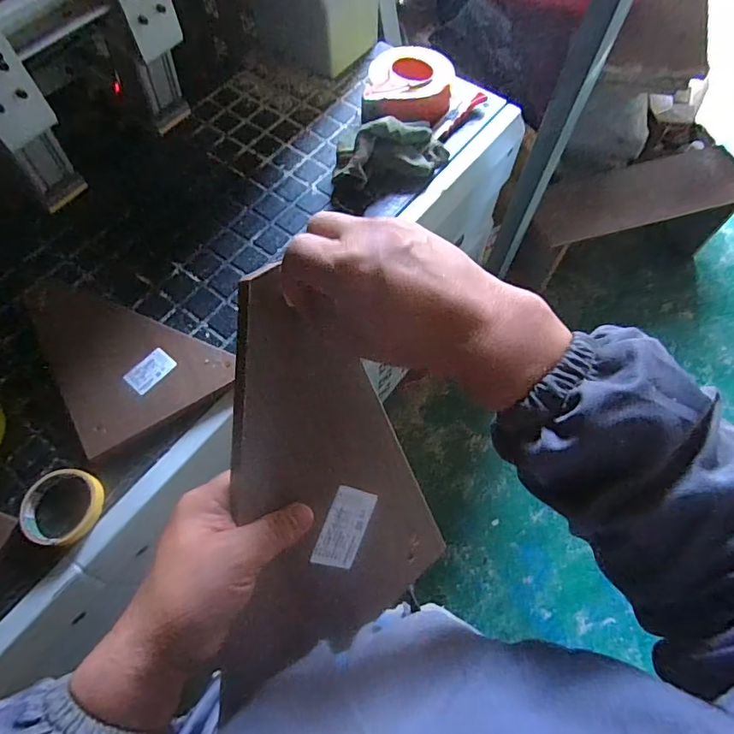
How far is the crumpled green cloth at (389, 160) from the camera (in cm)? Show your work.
Opposite edges: (330, 202), (448, 152)
True size ≈ 20.8 cm
Apparent size = √((448 − 330)² + (202 − 152)²) = 128 px
Focal length ≈ 490 px
Distance from the camera = focal length × true size ÷ apparent size = 490 × 20.8 ÷ 128 = 79.6 cm
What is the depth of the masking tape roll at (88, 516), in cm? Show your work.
Opposite edges: (20, 506), (104, 506)
True size ≈ 10.2 cm
Apparent size = 104 − 20 = 84 px
Distance from the camera = focal length × true size ÷ apparent size = 490 × 10.2 ÷ 84 = 59.5 cm
